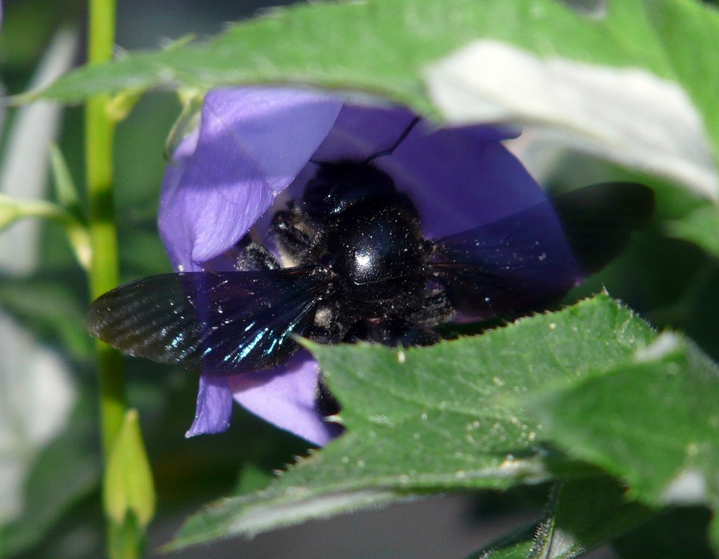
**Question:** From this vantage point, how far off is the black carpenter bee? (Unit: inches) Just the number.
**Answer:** 4.6

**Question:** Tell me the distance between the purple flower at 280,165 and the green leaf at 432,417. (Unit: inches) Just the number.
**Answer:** 0.9

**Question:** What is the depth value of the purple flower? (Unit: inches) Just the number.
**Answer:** 4.2

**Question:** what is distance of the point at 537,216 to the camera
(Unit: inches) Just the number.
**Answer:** 4.5

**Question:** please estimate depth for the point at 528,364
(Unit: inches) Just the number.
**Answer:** 3.9

